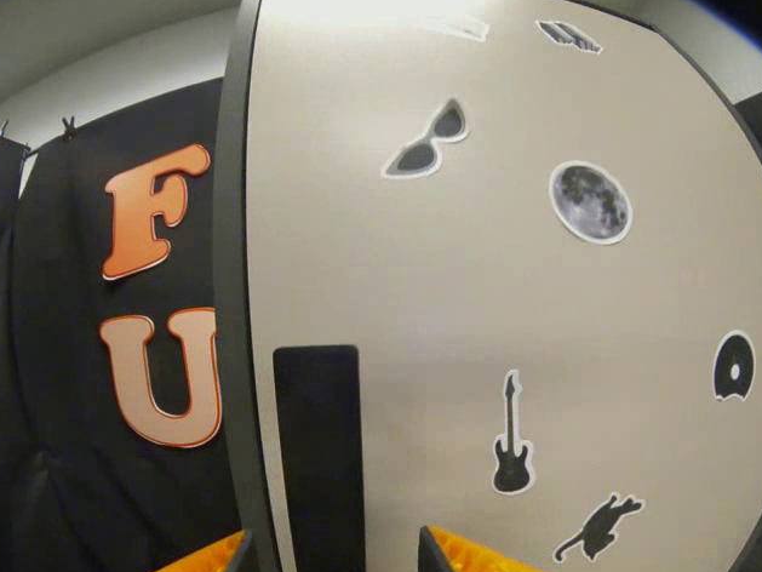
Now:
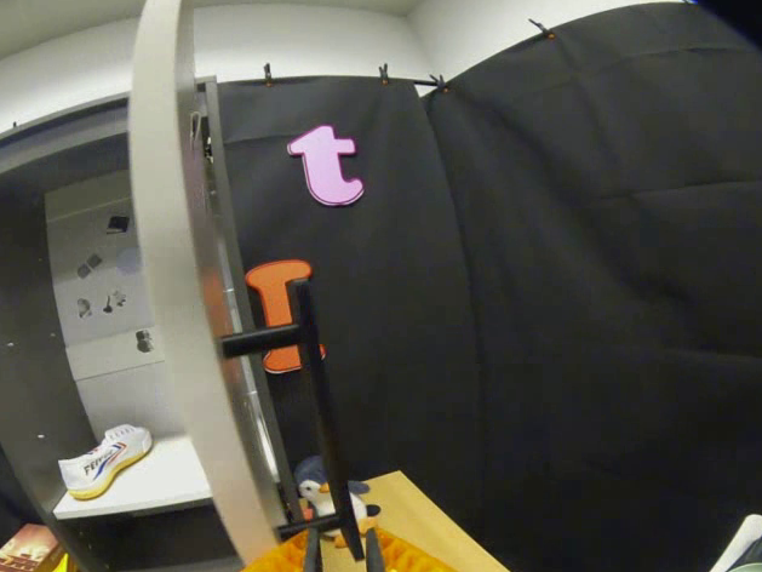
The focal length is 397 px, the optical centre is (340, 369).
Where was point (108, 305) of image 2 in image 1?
hidden
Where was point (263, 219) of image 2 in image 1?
hidden
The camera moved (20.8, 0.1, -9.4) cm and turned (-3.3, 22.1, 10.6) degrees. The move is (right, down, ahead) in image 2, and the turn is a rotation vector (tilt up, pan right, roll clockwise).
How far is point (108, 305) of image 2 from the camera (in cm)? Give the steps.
In image 1: hidden, so can't triangulate
Estimated depth ≈ 62.0 cm
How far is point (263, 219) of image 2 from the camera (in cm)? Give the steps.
In image 1: hidden, so can't triangulate
Estimated depth ≈ 76.7 cm
